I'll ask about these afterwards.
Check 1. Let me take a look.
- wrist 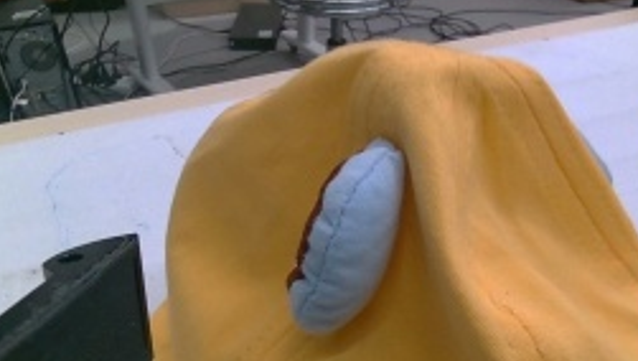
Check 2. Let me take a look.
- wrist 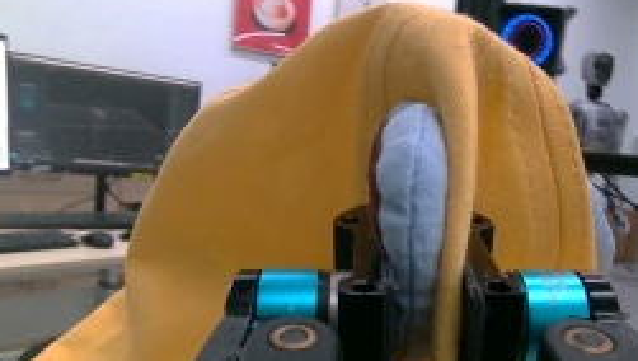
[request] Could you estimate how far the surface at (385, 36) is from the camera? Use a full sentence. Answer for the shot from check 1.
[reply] The depth of the surface at (385, 36) is 228 cm.
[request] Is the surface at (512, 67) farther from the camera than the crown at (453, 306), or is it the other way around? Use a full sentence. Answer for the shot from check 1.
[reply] Ranking the surface at (512, 67) and the crown at (453, 306) by depth, the farther comes out as the surface at (512, 67).
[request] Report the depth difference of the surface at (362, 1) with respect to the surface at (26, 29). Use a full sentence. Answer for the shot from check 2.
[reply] The surface at (362, 1) is more remote from the camera than the surface at (26, 29) by 98 cm.
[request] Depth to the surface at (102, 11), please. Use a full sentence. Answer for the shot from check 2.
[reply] The picture puts the surface at (102, 11) at a depth of 285 cm.
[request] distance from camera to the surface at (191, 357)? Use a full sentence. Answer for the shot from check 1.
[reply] The estimated depth of the surface at (191, 357) from the camera is 15 cm.
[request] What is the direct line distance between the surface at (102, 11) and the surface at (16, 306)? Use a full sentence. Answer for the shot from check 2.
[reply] A straight line from the surface at (102, 11) to the surface at (16, 306) would be 171 cm long.
